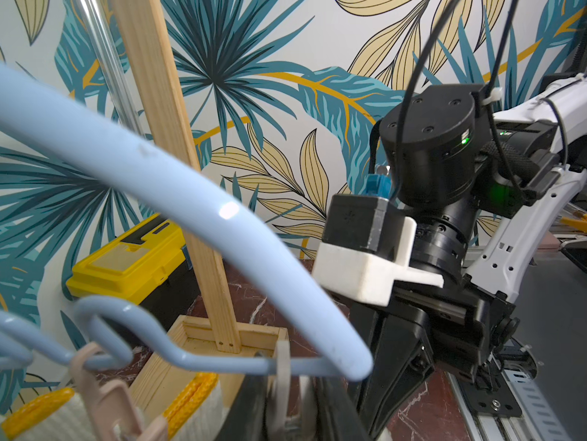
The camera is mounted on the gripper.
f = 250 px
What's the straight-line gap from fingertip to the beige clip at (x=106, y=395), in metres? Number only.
0.060
